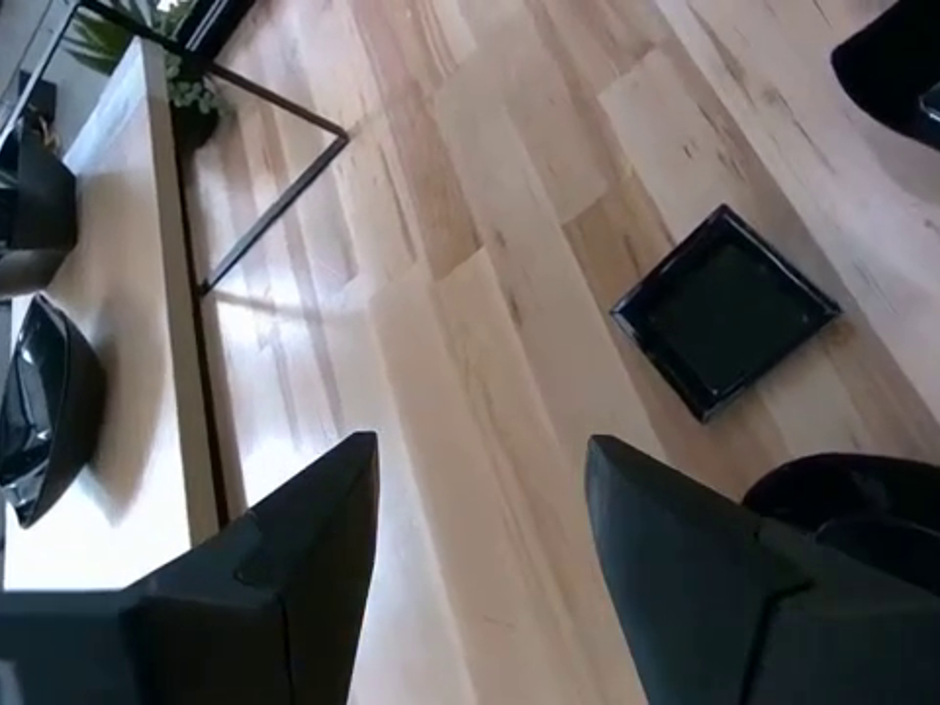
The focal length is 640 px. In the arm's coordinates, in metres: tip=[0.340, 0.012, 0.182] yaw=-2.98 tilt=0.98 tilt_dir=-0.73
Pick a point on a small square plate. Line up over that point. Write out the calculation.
Small square plate: at (725, 310)
Going straight down, the gripper lands at: (801, 534)
Gap right in the picture ≈ -0.008 m
Gap up in the picture ≈ 0.088 m
Picture right, in the arm's axes = (cos(yaw), sin(yaw)) = (cos(-2.98), sin(-2.98)) = (-0.987, -0.161)
Picture up, in the arm's axes = (-sin(yaw), cos(yaw)) = (0.161, -0.987)
Move = gap right × picture right + gap up × picture up = -0.008 × (-0.987, -0.161) + 0.088 × (0.161, -0.987) = (0.022, -0.086) m
New position = tip + move = (0.340, 0.012) + (0.022, -0.086) = (0.362, -0.074) m
Distance to move = √(0.022² + (-0.086)²) = 0.089 m
Already lined up (within 0.02 m)? 0.089 ≥ 0.02, so no
